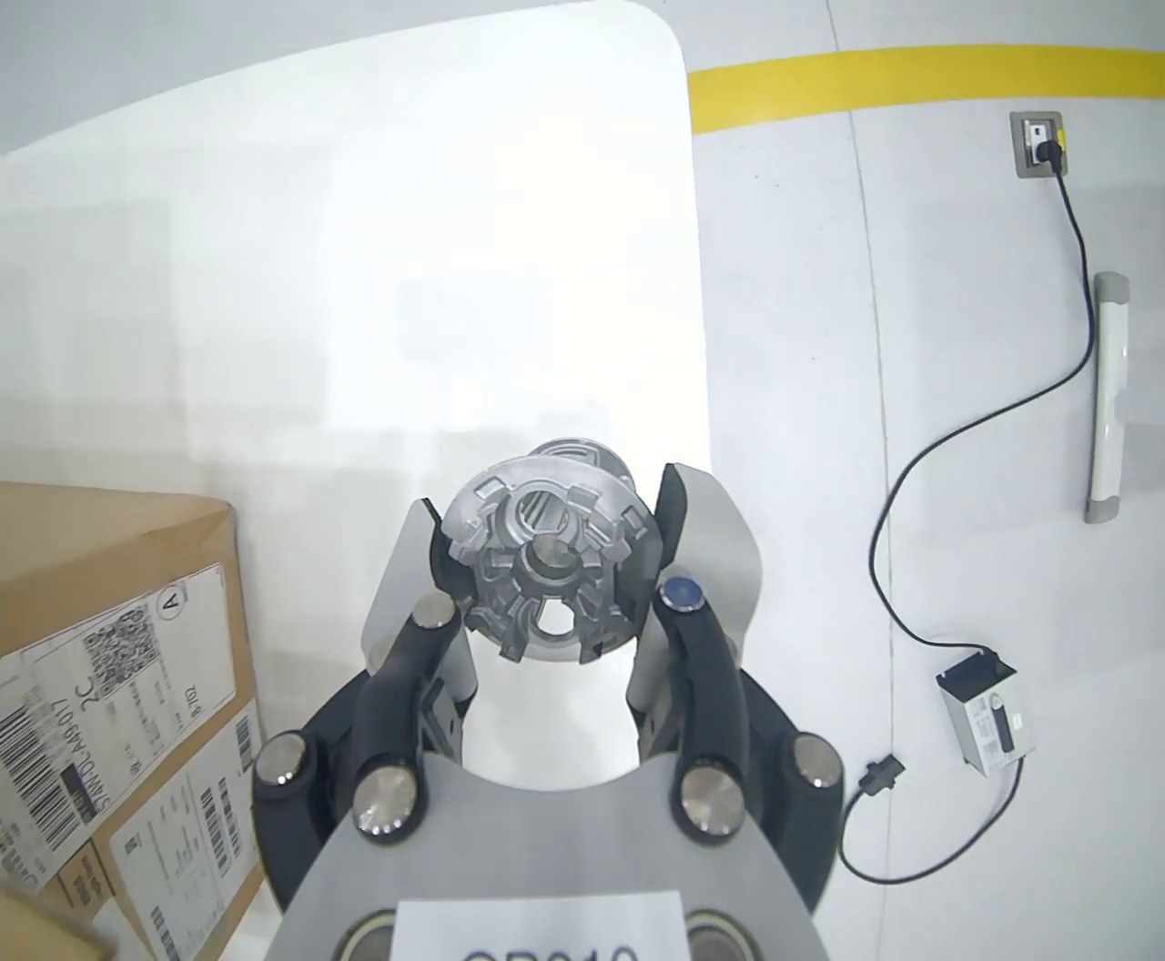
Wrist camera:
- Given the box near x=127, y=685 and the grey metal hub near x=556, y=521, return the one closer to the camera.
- The grey metal hub
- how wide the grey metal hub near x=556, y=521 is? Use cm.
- 4.6 cm
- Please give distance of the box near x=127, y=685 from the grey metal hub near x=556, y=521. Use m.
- 0.188 m
